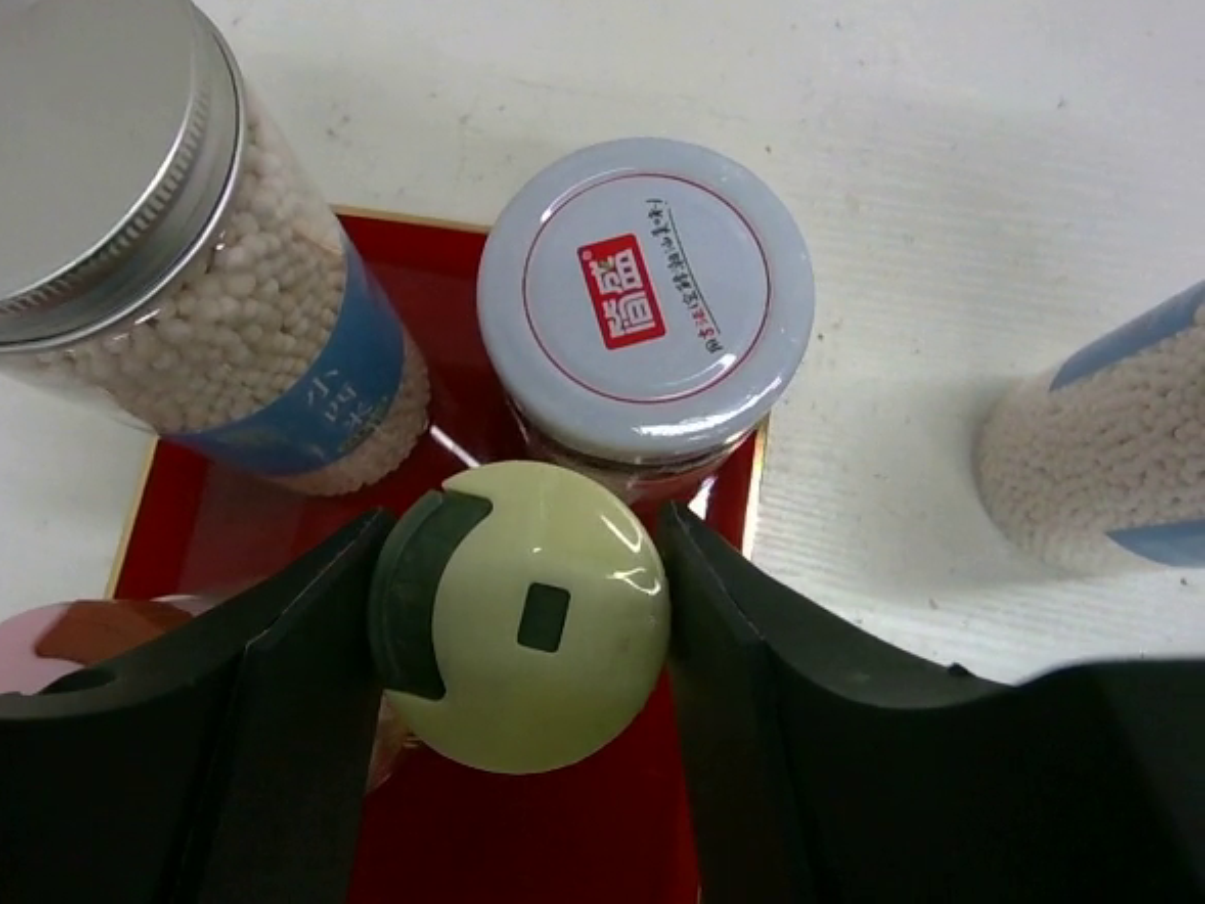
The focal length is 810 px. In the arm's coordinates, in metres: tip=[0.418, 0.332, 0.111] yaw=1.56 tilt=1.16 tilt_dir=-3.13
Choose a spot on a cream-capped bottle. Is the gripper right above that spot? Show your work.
Cream-capped bottle: pixel (530, 628)
Spot straight below the gripper: (527, 524)
Offset right in the image ≈ 0.003 m
Offset up in the image ≈ -0.020 m
Image right, in the arm's axes = (cos(yaw), sin(yaw)) = (cos(1.56), sin(1.56)) = (0.011, 1.000)
Image up, in the arm's axes = (-sin(yaw), cos(yaw)) = (-1.000, 0.011)
Move = offset right × image right + offset up × image up = 0.003 × (0.011, 1.000) + (-0.020) × (-1.000, 0.011) = (0.020, 0.003) m
New position = tip + move = (0.418, 0.332) + (0.020, 0.003) = (0.438, 0.335) m
Length of the move = √(0.020² + 0.003²) = 0.02022 m
Lined up (within 0.02 m)? 0.02022 ≥ 0.02, so no
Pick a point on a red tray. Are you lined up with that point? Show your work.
Red tray: pixel (234, 526)
Spot straight below the gripper: (527, 524)
Offset right in the image ≈ -0.094 m
Offset up in the image ≈ 0.014 m
Image right, in the arm's axes = (cos(yaw), sin(yaw)) = (cos(1.56), sin(1.56)) = (0.011, 1.000)
Image up, in the arm's axes = (-sin(yaw), cos(yaw)) = (-1.000, 0.011)
Move = offset right × image right + offset up × image up = -0.094 × (0.011, 1.000) + 0.014 × (-1.000, 0.011) = (-0.015, -0.094) m
New position = tip + move = (0.418, 0.332) + (-0.015, -0.094) = (0.403, 0.238) m
Length of the move = √((-0.015)² + (-0.094)²) = 0.095 m
Lined up (within 0.02 m)? 0.095 ≥ 0.02, so no
